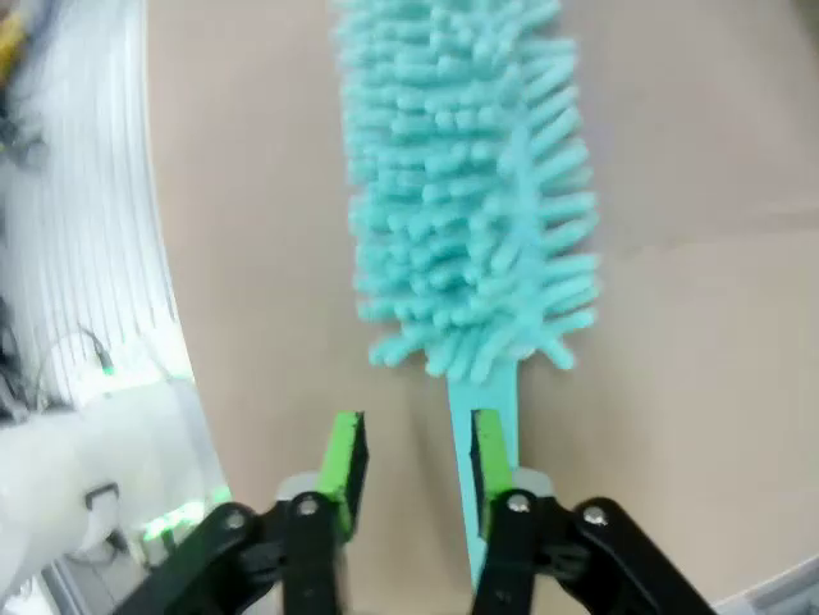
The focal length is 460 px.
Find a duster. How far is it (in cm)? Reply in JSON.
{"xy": [469, 192], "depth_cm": 21.1}
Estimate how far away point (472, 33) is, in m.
0.203
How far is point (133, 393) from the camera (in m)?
0.376
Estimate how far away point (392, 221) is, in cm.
22.1
